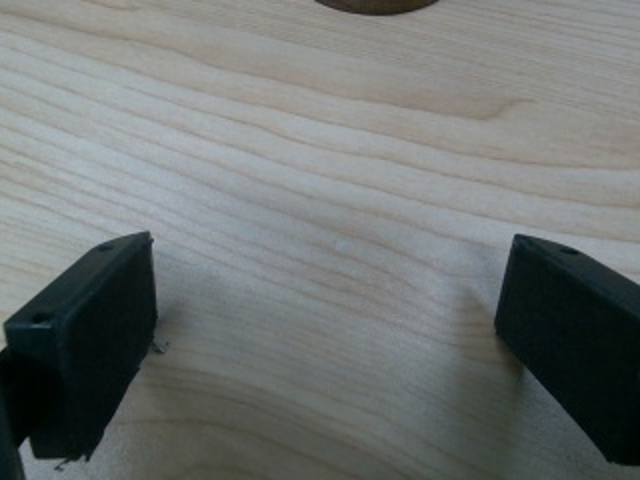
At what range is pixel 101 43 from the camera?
0.466ft

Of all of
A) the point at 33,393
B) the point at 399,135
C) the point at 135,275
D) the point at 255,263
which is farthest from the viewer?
the point at 399,135

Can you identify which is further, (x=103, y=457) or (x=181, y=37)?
(x=181, y=37)

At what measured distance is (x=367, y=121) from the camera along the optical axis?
0.133 meters

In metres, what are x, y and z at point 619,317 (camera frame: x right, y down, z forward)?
(0.042, 0.011, 0.065)

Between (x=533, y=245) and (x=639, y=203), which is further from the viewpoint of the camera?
(x=639, y=203)

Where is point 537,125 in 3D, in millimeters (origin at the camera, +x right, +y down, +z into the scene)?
(65, -35, 137)

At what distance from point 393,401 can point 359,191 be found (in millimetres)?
55

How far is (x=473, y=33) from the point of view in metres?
0.154

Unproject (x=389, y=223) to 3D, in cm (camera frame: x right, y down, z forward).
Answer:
(1.8, -0.4, 11.7)

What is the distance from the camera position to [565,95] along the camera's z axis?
14.3 centimetres

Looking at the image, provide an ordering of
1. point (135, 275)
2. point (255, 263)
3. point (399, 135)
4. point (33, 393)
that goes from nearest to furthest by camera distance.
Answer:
point (33, 393), point (135, 275), point (255, 263), point (399, 135)

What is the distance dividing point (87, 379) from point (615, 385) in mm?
76

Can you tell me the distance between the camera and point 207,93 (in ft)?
0.441

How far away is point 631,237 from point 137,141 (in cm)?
13.8

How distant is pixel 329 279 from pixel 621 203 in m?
0.084

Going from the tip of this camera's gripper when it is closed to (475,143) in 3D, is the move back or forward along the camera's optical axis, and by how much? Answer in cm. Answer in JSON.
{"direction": "forward", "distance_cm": 1.9}

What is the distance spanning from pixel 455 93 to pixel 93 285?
121mm

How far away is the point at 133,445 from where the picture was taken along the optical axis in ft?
0.287

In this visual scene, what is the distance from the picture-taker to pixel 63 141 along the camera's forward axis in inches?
4.81

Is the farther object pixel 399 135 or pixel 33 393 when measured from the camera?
pixel 399 135

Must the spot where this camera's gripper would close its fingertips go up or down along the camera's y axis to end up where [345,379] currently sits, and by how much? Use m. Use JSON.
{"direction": "down", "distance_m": 0.024}

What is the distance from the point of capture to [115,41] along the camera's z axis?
5.64 inches

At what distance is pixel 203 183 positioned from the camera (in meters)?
0.119

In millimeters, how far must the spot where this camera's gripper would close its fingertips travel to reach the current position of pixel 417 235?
27

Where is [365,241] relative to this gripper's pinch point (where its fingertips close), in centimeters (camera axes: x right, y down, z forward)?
(1.2, -0.6, 0.1)

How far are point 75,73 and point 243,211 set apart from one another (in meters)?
0.078
